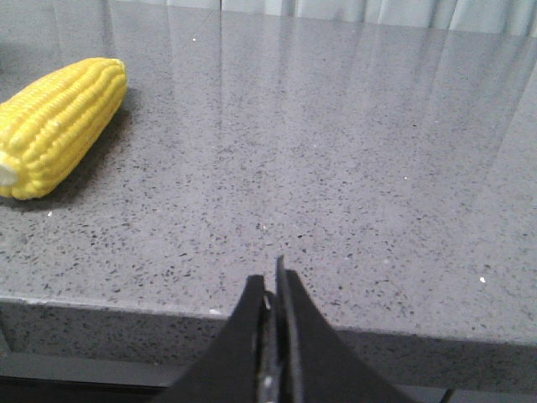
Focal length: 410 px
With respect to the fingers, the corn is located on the left.
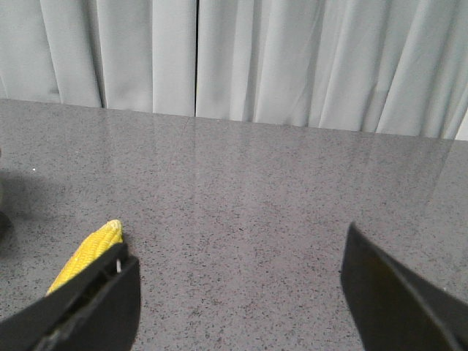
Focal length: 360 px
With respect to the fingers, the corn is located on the left.
